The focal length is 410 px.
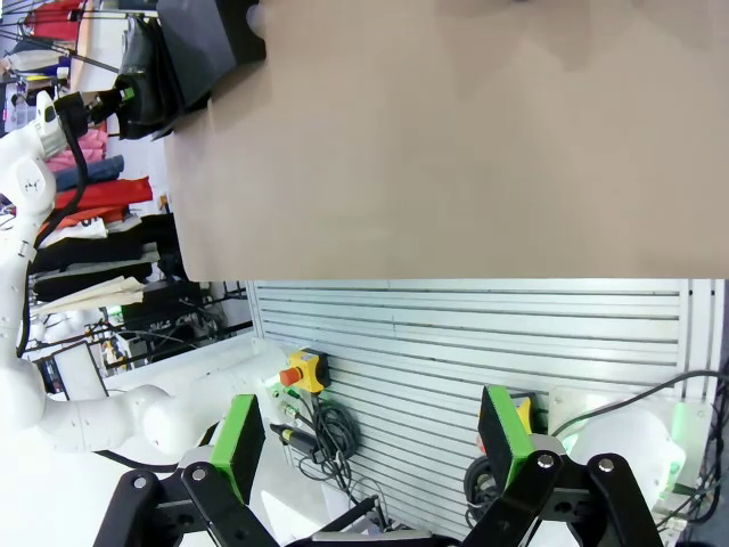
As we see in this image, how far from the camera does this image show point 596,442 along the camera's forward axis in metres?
0.445

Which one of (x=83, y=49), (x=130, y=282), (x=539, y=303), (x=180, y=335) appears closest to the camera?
(x=539, y=303)

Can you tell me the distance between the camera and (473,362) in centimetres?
63.3

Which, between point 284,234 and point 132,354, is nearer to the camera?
point 284,234

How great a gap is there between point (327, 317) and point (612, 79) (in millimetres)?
705

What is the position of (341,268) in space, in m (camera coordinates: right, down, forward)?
(-0.032, -0.020, 0.593)

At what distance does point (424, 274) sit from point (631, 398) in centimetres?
31.4

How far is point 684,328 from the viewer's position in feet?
1.277

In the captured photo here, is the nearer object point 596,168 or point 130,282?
point 596,168

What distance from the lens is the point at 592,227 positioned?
13.23 inches

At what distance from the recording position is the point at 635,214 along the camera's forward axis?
0.999 ft

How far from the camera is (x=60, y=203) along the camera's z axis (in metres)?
1.556

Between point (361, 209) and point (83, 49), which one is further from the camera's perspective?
point (83, 49)

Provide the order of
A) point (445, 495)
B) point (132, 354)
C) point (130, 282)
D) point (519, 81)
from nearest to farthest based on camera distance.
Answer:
point (519, 81) → point (445, 495) → point (130, 282) → point (132, 354)

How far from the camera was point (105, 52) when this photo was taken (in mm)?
2498

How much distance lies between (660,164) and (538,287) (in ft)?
0.894

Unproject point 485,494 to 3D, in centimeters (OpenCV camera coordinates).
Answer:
(20.9, 36.1, 62.4)

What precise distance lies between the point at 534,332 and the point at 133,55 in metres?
0.891

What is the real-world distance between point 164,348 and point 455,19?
12.320ft

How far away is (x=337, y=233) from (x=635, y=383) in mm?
458

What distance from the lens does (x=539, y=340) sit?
21.33 inches

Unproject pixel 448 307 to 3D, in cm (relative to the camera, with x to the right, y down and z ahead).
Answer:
(13.4, 3.9, 64.6)

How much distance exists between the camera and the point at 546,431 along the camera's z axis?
551mm
